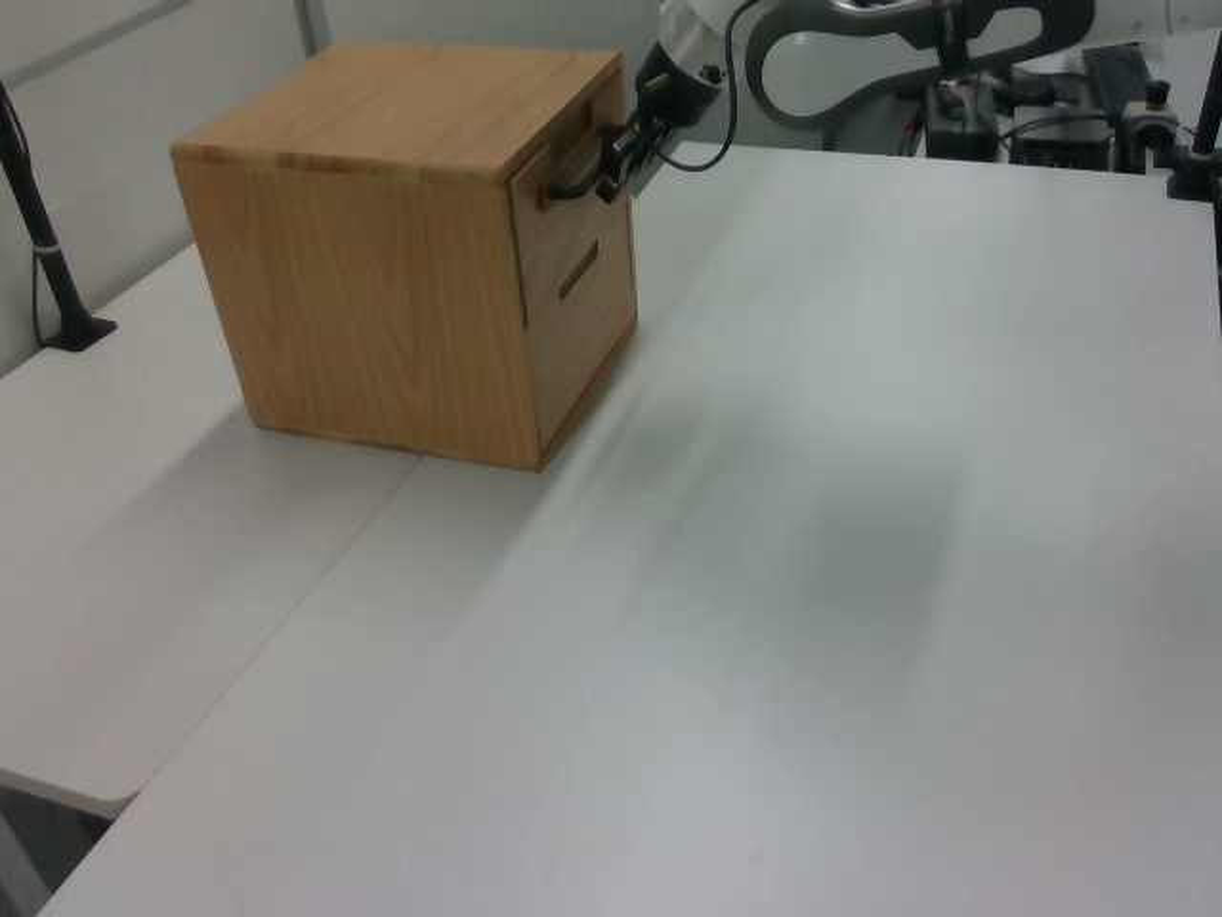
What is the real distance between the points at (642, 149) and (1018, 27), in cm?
38.3
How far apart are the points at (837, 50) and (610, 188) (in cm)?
33.1
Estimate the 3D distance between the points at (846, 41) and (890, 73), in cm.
4.2
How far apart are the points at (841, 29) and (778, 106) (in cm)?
7.5
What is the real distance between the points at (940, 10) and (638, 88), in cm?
30.9
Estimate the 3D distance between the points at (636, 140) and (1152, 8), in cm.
45.2
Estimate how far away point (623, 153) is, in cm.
109.2
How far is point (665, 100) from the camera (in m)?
1.070
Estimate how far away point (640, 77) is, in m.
1.082
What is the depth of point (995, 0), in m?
0.855
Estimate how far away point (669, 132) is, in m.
1.135
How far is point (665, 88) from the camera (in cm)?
106.4
